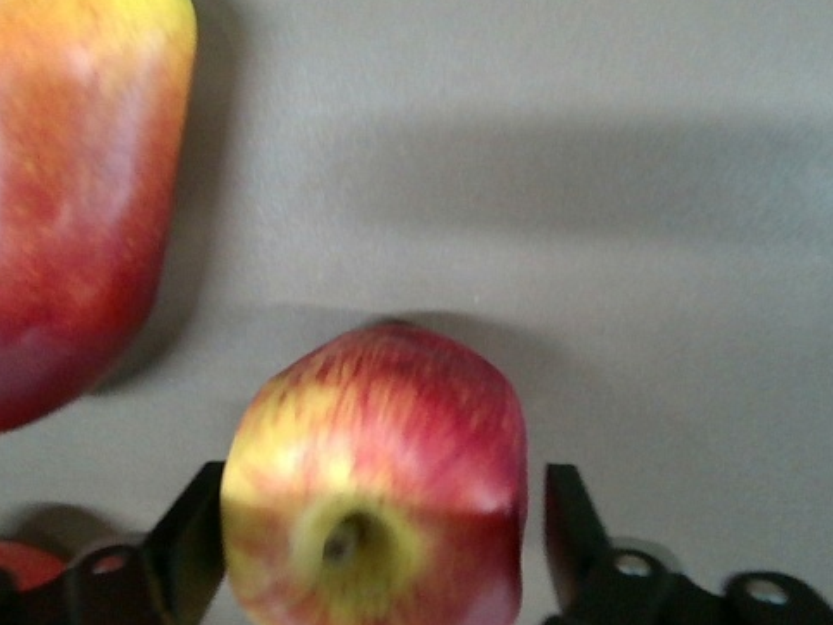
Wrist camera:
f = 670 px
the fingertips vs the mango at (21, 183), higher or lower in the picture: lower
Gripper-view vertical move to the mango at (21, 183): up
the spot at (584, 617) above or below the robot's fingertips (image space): below
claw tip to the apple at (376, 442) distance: 0.049 metres
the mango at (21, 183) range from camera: 0.133 metres
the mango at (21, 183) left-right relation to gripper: left
